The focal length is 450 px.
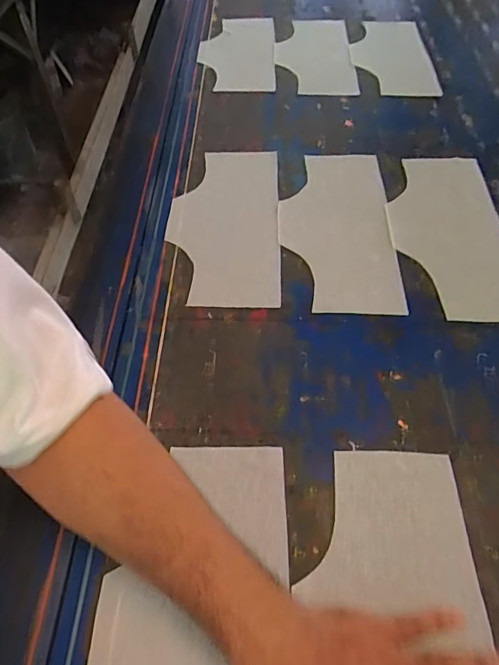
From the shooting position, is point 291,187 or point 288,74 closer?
point 291,187

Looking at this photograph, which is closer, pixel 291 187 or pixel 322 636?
pixel 322 636

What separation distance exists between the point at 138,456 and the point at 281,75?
2.623 feet

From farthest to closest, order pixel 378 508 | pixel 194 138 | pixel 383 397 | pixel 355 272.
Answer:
pixel 194 138 → pixel 355 272 → pixel 383 397 → pixel 378 508

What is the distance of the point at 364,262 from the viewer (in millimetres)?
563

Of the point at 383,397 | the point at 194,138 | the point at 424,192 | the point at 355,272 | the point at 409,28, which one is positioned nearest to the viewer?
the point at 383,397

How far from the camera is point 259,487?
0.412m

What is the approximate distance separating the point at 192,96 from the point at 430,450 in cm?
72.4

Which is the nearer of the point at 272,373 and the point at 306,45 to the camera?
the point at 272,373

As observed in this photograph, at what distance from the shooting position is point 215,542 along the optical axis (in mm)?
305

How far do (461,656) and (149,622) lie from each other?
0.237 m

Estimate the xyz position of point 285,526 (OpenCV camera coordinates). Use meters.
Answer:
(0.031, 0.171, 0.395)

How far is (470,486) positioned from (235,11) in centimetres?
106.8

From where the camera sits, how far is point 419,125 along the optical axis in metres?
0.725

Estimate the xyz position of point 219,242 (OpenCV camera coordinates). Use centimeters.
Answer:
(-4.0, -12.1, 60.3)

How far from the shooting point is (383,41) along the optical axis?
95.5cm

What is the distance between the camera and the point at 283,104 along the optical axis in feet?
2.553

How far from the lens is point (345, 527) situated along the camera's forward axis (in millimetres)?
392

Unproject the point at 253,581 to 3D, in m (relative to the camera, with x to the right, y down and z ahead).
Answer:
(0.003, 0.168, 0.304)

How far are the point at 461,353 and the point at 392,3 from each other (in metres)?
0.963

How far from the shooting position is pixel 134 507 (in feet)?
0.963

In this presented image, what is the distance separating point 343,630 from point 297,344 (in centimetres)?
27.1

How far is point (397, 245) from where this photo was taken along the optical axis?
57.7 centimetres
